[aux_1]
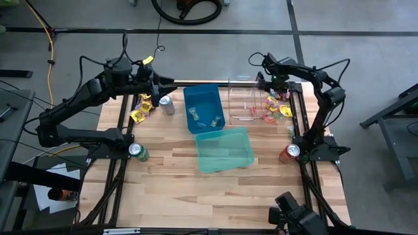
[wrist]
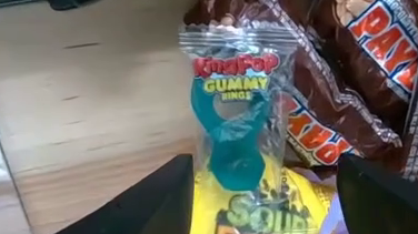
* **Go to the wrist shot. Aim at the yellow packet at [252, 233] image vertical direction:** Down
